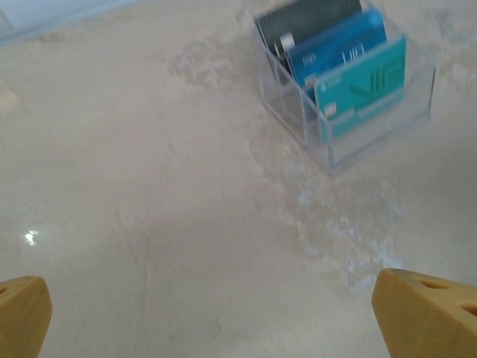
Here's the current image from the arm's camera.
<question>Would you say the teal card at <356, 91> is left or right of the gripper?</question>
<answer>right</answer>
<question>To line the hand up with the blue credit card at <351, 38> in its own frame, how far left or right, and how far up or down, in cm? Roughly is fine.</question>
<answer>right 11 / up 5</answer>
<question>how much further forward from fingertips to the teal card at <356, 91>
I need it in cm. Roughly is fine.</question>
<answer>18</answer>
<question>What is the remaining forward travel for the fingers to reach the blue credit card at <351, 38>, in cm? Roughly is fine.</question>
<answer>20</answer>
